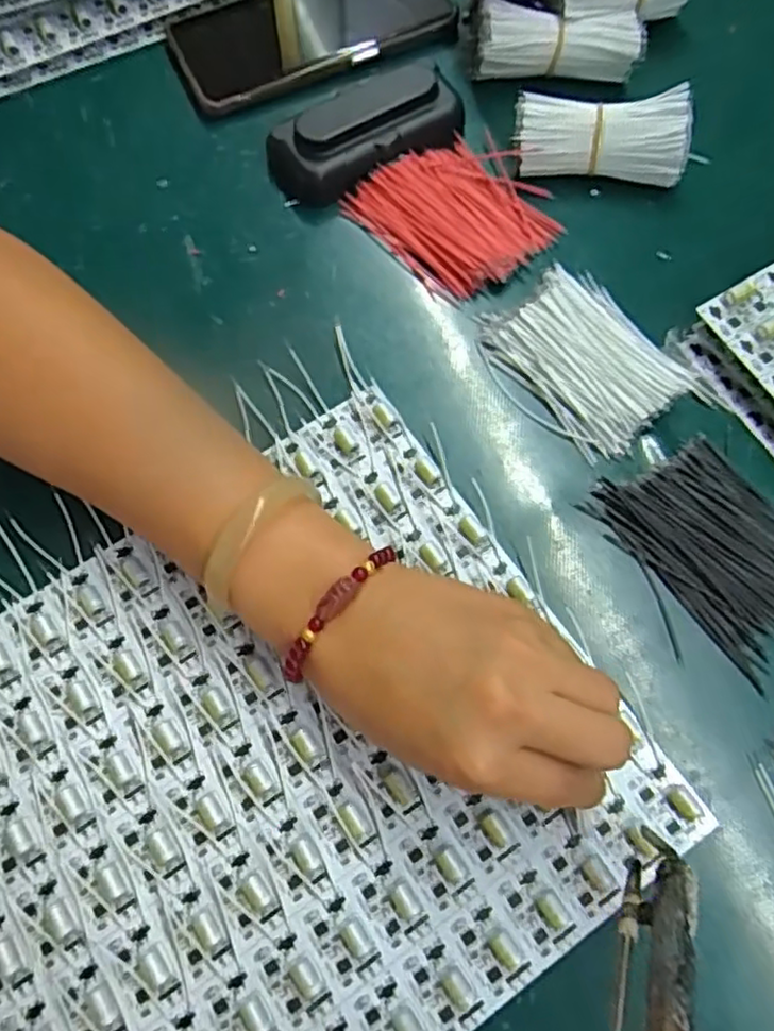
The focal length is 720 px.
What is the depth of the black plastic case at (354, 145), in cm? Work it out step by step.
Endpoints: (270, 178), (453, 88)
Actual size ≈ 11.2 cm
Size in the image = √((453 - 270)² + (178 - 88)²) = 204 px
Distance = focal length × actual size / size in the image = 720 × 11.2 / 204 = 39.5 cm
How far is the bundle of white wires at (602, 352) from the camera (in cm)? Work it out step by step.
Endpoints: (494, 315), (628, 452)
Actual size ≈ 9.4 cm
Size in the image = √((628 - 494)² + (452 - 315)²) = 192 px
Distance = focal length × actual size / size in the image = 720 × 9.4 / 192 = 35.2 cm
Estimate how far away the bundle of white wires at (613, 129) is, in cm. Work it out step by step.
Endpoints: (513, 144), (692, 133)
Actual size ≈ 9.5 cm
Size in the image = √((692 - 513)² + (144 - 133)²) = 179 px
Distance = focal length × actual size / size in the image = 720 × 9.5 / 179 = 38.2 cm
